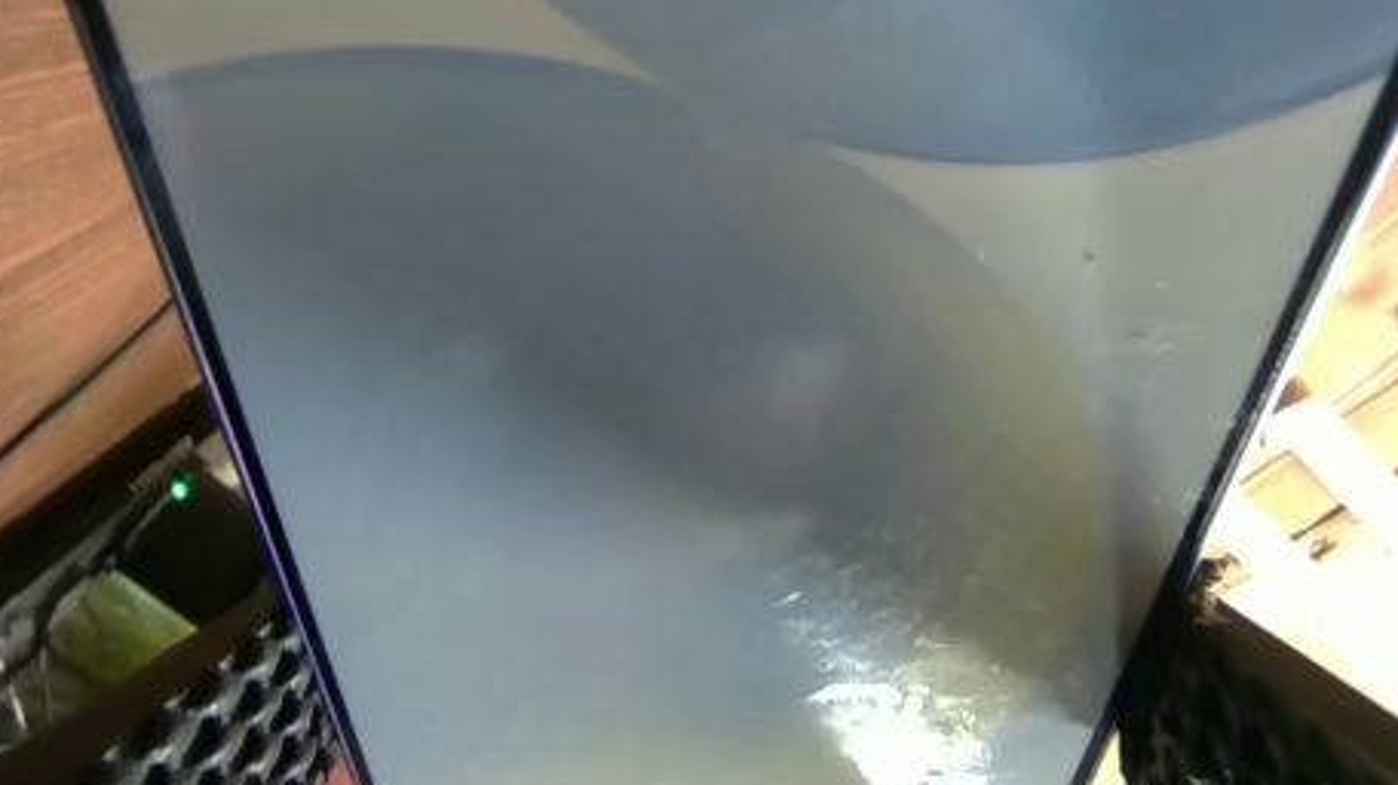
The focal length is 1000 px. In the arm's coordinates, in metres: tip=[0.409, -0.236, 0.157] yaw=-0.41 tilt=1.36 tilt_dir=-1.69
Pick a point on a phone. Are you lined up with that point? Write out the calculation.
Phone: pixel (761, 105)
Going straight down, the gripper lands at: (682, 632)
Gap right in the image: about 0.040 m
Gap up in the image: about 0.031 m
Image right, in the arm's axes = (cos(yaw), sin(yaw)) = (cos(-0.41), sin(-0.41)) = (0.917, -0.399)
Image up, in the arm's axes = (-sin(yaw), cos(yaw)) = (0.399, 0.917)
Move = gap right * image right + gap up * image up = 0.040 * (0.917, -0.399) + 0.031 * (0.399, 0.917) = (0.049, 0.012) m
Target = tip + move = (0.409, -0.236) + (0.049, 0.012) = (0.458, -0.224) m
Length of the move = sqrt(0.049^2 + 0.012^2) = 0.050 m
Lined up (within 0.02 m)? 0.050 >= 0.02, so no
